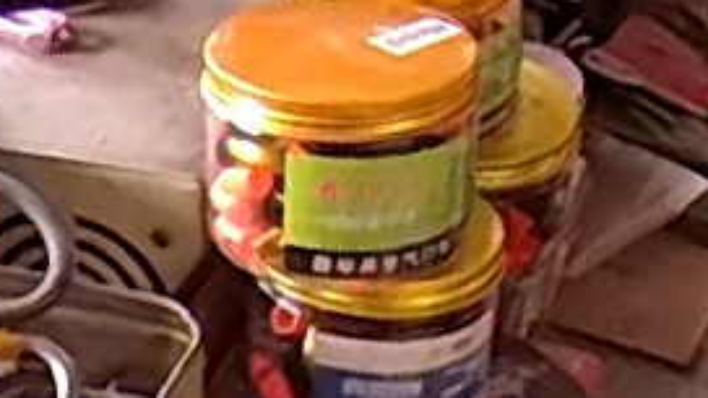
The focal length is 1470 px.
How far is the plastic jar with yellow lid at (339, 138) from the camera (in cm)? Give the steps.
Opposite edges: (339, 0), (339, 277)
Actual size ≈ 8.8 cm
Size in the image = 277 - 0 = 277 px
Depth = focal length * actual size / size in the image = 1470 * 8.8 / 277 = 46.7 cm
